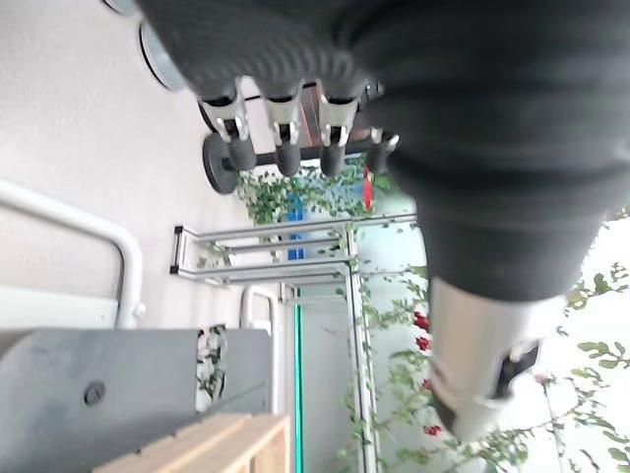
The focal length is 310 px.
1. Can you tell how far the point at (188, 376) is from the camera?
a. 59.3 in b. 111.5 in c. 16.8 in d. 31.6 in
c
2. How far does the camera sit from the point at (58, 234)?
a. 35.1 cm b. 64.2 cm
b
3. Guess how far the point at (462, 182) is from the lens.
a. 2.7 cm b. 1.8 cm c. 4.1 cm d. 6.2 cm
d
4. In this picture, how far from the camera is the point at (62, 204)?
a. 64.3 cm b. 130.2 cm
a
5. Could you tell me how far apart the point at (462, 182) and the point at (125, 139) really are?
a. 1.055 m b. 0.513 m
a
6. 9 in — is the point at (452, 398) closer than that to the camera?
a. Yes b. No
a
